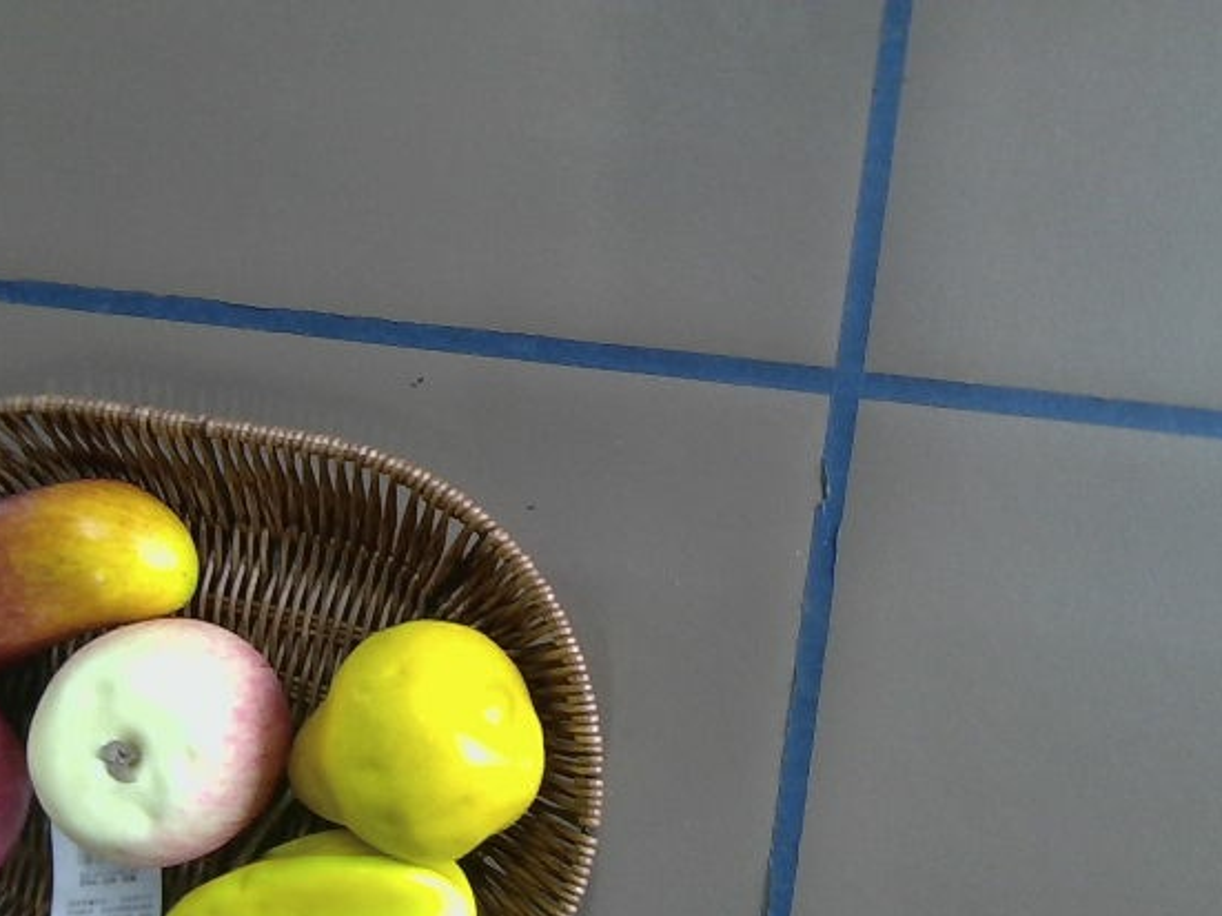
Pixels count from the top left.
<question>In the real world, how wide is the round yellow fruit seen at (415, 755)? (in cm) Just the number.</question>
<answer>7.4</answer>
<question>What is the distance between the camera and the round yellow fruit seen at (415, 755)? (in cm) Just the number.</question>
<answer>30.4</answer>
